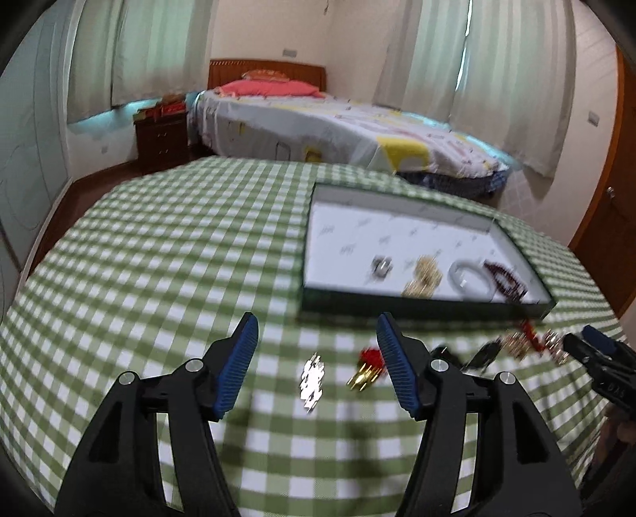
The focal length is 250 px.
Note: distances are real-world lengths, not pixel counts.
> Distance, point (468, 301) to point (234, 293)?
8.3 inches
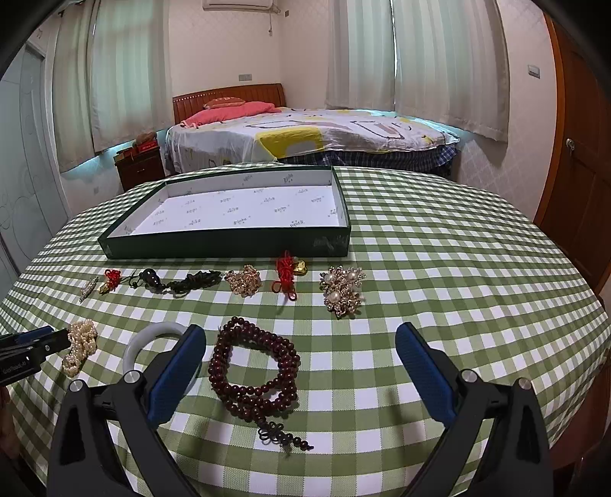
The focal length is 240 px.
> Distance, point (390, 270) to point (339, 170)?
11.8 inches
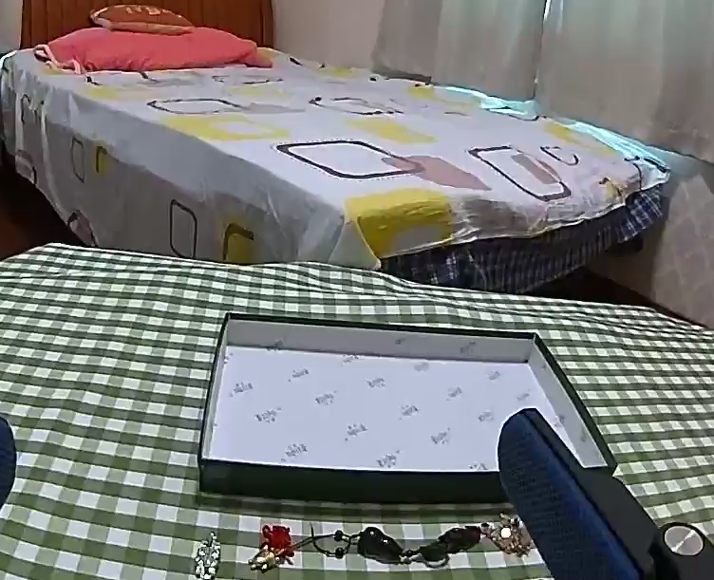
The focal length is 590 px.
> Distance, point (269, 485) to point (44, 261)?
19.6 inches
